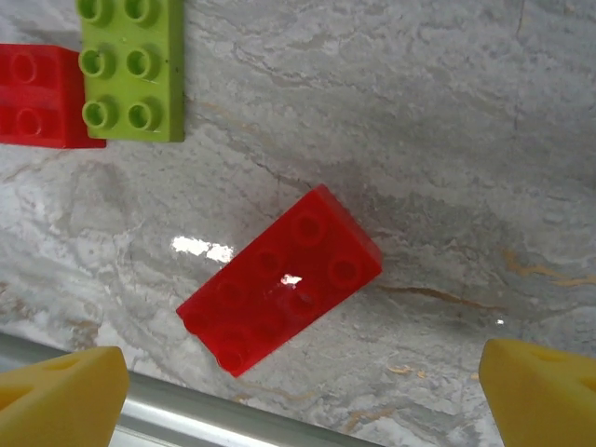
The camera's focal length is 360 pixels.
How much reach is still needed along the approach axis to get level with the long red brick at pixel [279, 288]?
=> 23 mm
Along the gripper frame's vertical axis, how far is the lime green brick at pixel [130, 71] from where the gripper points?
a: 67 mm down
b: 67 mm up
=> b
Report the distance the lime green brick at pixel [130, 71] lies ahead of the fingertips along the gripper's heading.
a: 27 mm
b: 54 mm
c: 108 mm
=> b
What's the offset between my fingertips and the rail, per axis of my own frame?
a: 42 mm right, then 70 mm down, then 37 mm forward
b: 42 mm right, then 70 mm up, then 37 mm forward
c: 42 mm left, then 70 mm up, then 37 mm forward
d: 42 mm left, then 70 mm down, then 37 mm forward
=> d
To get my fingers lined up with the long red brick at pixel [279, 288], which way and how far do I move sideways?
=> 7 mm left
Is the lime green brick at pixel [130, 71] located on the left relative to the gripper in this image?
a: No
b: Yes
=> b
